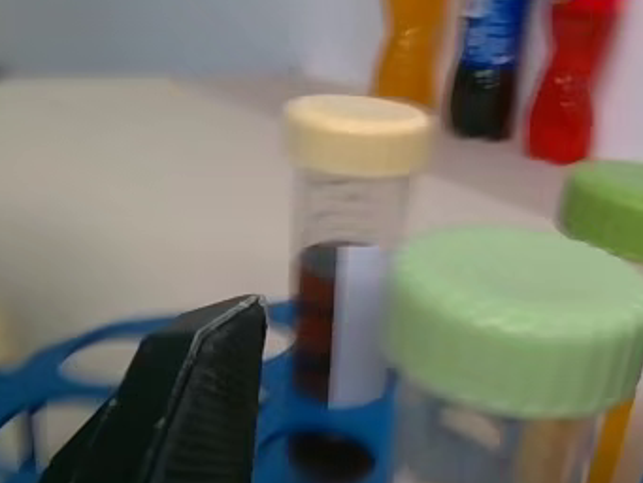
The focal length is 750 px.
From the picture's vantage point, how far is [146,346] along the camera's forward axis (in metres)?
0.08

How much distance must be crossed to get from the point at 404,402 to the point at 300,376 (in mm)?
101

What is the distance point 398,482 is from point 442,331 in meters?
0.03

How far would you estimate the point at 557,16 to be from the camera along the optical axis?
2.063 feet

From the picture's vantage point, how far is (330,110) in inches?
6.75

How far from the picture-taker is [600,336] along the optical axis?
0.245 feet

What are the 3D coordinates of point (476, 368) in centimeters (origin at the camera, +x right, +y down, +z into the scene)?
(1.7, 1.4, 8.1)

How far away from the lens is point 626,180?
5.31 inches

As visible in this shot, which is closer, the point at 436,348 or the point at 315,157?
the point at 436,348

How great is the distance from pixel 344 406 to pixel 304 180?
0.192 feet

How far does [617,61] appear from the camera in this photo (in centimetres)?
64.3

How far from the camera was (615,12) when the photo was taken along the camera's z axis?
2.003 ft

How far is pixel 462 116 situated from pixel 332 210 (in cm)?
56.6

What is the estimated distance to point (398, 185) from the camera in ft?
0.56

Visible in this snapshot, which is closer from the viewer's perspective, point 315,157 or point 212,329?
point 212,329

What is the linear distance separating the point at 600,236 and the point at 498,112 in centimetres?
59.3

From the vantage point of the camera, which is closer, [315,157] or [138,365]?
[138,365]

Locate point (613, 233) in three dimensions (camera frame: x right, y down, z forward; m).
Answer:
(0.053, -0.002, 0.132)

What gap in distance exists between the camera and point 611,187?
132 millimetres

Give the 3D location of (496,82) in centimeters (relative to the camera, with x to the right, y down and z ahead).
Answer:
(16.3, -14.7, 69.2)

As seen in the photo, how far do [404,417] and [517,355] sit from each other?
2.2 centimetres
